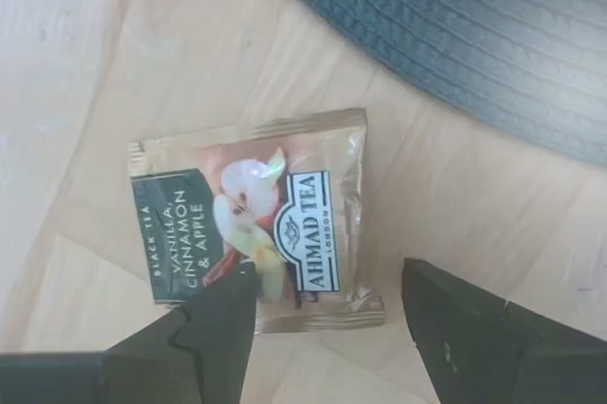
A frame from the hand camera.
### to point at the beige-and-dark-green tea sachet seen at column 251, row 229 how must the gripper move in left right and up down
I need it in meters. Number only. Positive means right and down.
[-0.022, -0.015]

